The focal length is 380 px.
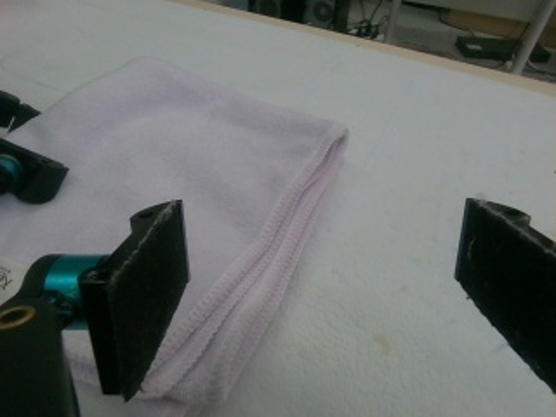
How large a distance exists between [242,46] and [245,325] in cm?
31.4

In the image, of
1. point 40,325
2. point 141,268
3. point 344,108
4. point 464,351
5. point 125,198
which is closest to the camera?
point 40,325

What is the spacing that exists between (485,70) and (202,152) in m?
0.34

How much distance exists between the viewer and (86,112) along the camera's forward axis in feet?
0.86

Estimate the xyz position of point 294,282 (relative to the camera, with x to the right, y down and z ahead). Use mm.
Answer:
(8, 37, 192)

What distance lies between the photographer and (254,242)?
0.666 feet

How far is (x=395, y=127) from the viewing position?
0.965 ft

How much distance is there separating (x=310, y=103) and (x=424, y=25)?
2322 mm

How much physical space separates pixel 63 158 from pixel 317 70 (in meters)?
0.23

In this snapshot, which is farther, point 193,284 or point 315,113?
point 315,113

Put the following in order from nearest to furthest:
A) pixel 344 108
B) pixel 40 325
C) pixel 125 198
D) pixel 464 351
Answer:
pixel 40 325, pixel 464 351, pixel 125 198, pixel 344 108

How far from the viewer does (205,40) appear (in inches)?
15.75

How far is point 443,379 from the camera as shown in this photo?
0.16 m

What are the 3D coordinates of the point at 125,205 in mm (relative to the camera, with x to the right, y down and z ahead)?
(-89, -2, 223)

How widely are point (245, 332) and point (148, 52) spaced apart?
314 mm

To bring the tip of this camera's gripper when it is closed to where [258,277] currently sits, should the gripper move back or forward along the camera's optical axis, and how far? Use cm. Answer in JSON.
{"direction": "forward", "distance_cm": 8.0}

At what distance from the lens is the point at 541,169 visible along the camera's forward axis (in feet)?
0.86

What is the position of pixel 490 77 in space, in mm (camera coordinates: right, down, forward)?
(228, -141, 398)

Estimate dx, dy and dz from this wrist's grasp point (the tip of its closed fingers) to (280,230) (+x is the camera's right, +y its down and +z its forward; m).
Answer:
(-0.009, 0.006, 0.098)

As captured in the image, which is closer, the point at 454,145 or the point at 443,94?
the point at 454,145

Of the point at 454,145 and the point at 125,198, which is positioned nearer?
the point at 125,198

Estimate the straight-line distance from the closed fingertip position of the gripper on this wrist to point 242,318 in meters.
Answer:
0.08

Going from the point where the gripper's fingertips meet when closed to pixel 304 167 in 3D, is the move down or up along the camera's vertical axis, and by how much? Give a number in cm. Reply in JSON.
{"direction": "up", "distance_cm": 3.2}

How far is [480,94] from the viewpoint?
0.34m

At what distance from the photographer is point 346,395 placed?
154mm

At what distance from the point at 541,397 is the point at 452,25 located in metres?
2.51

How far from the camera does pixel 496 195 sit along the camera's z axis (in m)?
0.24
